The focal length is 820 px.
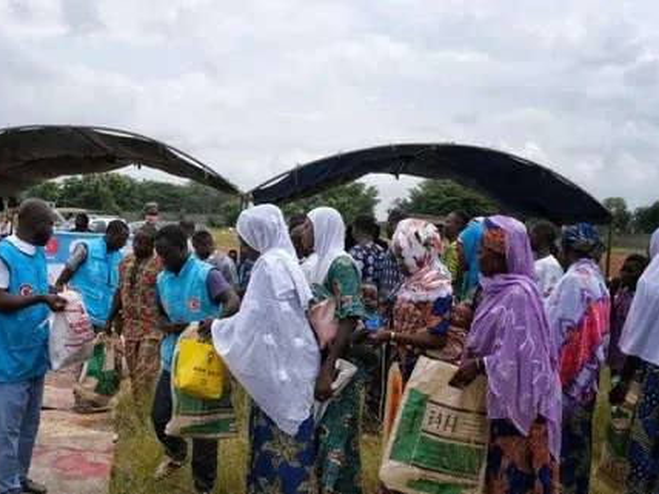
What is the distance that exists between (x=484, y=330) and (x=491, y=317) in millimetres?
67

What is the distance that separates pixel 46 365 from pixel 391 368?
180cm

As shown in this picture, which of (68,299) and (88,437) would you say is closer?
(68,299)

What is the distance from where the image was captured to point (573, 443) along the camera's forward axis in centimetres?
450

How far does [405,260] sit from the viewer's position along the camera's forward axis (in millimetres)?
4148

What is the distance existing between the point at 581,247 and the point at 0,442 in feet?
10.5

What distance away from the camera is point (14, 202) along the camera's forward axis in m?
13.4

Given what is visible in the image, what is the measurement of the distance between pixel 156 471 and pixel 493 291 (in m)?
2.52

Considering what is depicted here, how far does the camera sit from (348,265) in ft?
12.1

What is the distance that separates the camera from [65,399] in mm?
7425

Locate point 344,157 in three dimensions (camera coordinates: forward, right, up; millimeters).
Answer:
(10080, 178, 1099)

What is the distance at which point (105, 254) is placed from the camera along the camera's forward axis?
7298mm

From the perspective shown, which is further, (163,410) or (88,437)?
(88,437)

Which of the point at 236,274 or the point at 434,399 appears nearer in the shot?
the point at 434,399

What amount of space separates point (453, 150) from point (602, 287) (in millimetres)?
5942

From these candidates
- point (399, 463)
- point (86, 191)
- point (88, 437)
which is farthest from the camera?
point (86, 191)

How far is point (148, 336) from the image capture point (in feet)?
19.6

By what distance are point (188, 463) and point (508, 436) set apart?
222 centimetres

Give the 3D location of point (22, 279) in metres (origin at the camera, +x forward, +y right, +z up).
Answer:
(4.02, -1.54, -0.16)

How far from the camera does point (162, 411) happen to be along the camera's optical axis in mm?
4704

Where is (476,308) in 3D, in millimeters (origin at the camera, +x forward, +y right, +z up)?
(3808, 676, -284)

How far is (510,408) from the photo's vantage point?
11.2 ft

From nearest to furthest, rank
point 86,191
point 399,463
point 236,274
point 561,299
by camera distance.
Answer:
1. point 399,463
2. point 561,299
3. point 236,274
4. point 86,191
